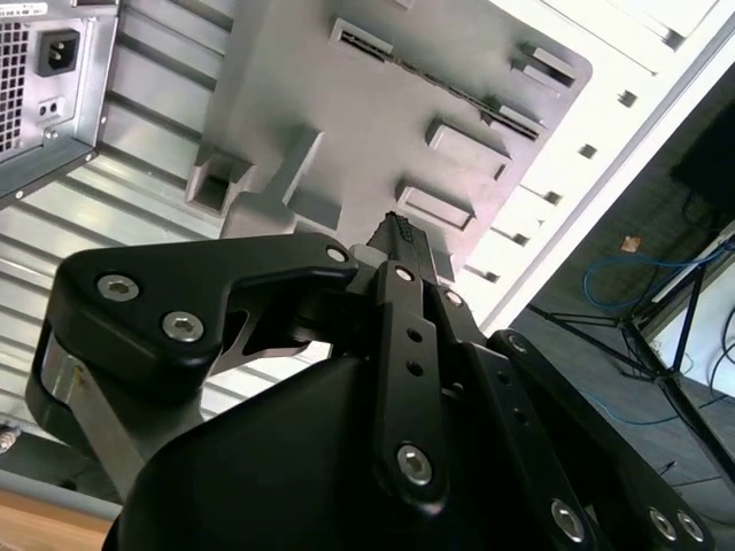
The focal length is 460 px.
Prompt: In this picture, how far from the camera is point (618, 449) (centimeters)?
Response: roughly 9.5cm

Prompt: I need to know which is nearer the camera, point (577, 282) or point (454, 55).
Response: point (454, 55)

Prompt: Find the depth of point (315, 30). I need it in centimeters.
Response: roughly 27.9cm

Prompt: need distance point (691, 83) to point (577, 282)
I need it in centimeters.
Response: roughly 111.8cm

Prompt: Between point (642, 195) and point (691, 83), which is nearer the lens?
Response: point (691, 83)

